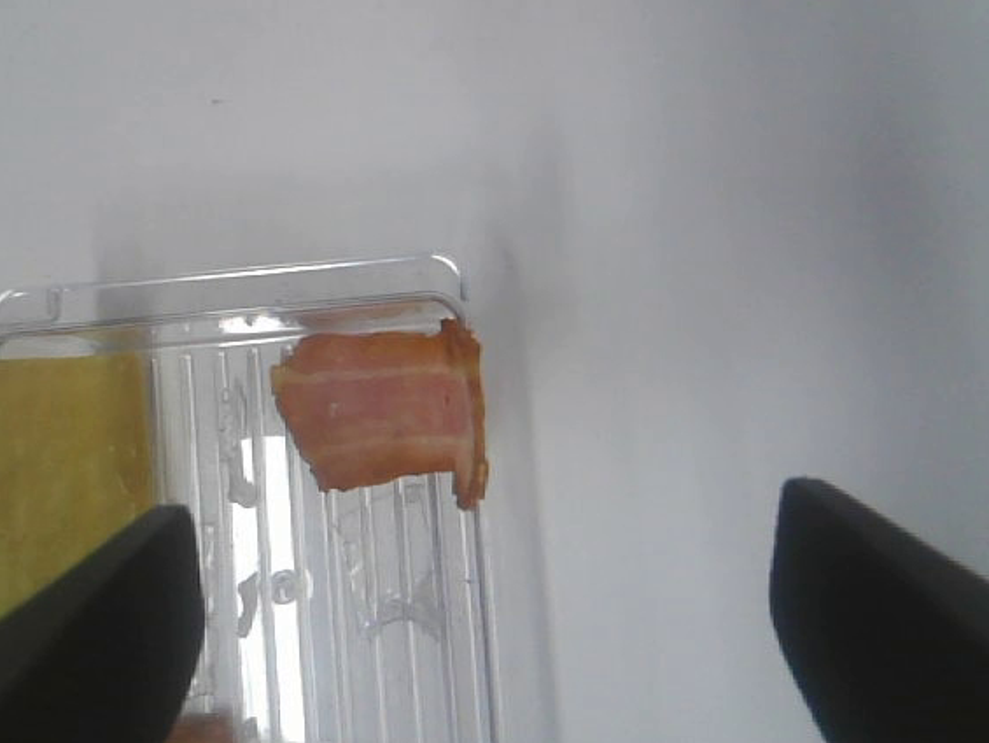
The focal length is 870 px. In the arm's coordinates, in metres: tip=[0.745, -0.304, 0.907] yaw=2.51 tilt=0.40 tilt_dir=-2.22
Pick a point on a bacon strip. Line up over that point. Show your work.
Bacon strip: pixel (378, 407)
Spot straight below the gripper: (456, 444)
Gap right in the image ≈ -0.023 m
Gap up in the image ≈ 0.011 m
Image right, in the arm's axes = (cos(yaw), sin(yaw)) = (cos(2.51), sin(2.51)) = (-0.807, 0.590)
Image up, in the arm's axes = (-sin(yaw), cos(yaw)) = (-0.590, -0.807)
Move = gap right · image right + gap up · image up = -0.023 · (-0.807, 0.590) + 0.011 · (-0.590, -0.807) = (0.012, -0.022) m
New position = tip + move = (0.745, -0.304) + (0.012, -0.022) = (0.757, -0.326) m
Length of the move = √(0.012² + (-0.022)²) = 0.025 m
Already lined up (within 0.02 m)? 0.025 ≥ 0.02, so no
